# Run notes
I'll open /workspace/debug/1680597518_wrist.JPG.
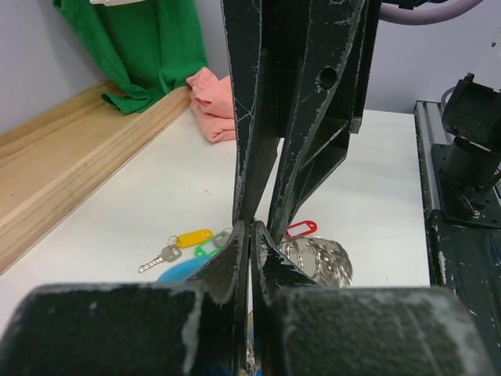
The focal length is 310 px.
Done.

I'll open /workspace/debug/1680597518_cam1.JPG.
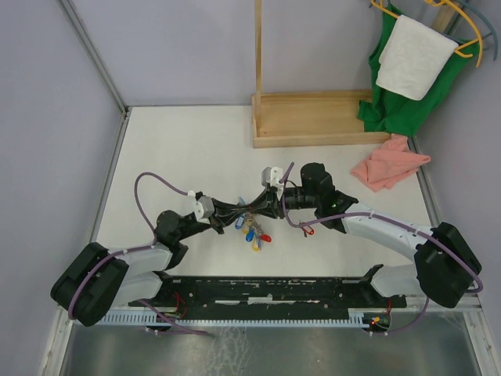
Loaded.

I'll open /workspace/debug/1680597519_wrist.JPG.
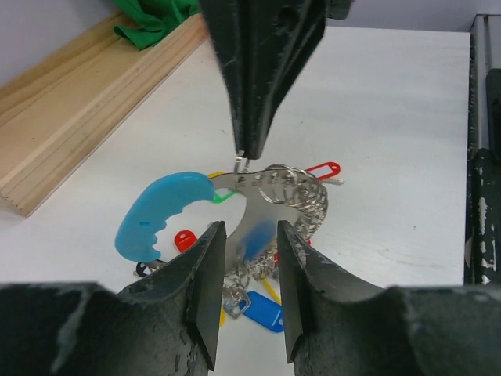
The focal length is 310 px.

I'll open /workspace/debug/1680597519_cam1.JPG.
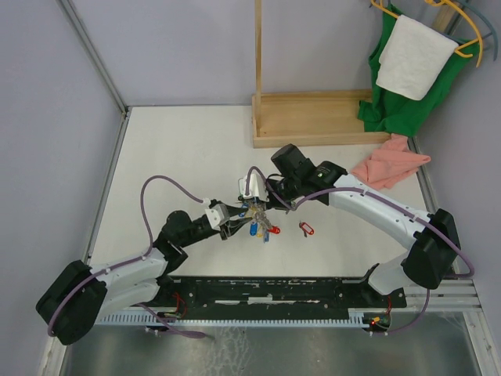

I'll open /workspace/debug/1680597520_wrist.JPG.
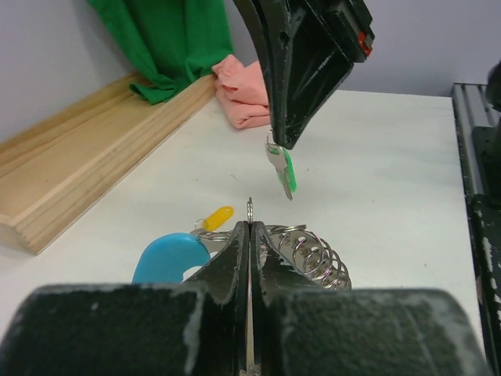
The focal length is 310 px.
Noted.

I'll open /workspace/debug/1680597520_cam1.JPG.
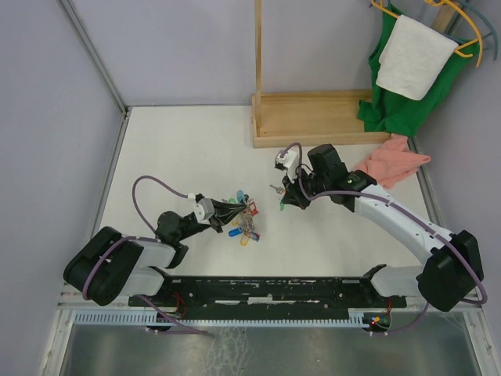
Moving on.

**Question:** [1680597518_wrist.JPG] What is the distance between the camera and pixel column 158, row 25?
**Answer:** 0.668 m

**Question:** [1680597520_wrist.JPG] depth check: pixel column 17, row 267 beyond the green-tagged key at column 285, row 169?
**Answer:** yes

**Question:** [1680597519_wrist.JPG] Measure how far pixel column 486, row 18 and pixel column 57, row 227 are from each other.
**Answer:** 0.773 m

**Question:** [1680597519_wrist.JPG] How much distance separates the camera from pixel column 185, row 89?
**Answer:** 0.530 m

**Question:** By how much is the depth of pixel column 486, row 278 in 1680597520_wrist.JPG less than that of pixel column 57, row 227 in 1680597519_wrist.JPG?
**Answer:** 0.067 m

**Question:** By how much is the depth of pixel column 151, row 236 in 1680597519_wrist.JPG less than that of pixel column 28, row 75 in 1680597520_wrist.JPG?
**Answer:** 0.363 m

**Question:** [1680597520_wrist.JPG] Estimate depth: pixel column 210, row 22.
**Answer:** 0.667 m

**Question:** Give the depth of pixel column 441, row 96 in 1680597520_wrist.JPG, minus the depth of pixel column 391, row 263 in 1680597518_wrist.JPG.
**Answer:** 0.321 m

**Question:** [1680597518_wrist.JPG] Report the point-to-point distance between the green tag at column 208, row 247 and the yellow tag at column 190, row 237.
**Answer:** 0.029 m

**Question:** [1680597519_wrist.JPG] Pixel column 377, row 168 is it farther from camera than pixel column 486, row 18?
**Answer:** no

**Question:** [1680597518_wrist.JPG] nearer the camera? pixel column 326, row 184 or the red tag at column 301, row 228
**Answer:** the red tag at column 301, row 228

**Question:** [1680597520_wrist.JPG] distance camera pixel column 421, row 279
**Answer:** 0.299 m

